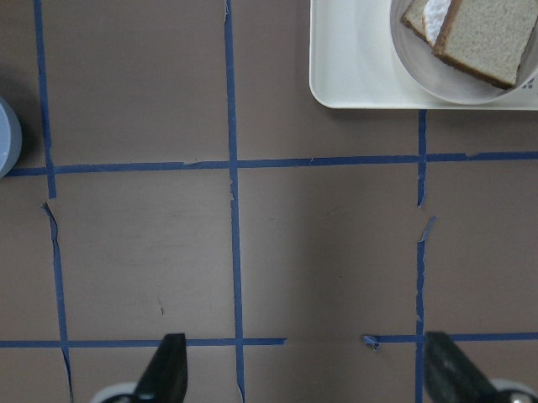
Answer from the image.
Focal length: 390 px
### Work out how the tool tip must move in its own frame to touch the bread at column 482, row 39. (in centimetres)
Right by 22 centimeters; up by 21 centimeters; forward by 30 centimeters.

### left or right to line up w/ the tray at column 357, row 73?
Right.

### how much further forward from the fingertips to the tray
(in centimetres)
35 centimeters.

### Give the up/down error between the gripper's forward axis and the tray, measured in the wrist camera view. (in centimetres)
Up by 18 centimeters.

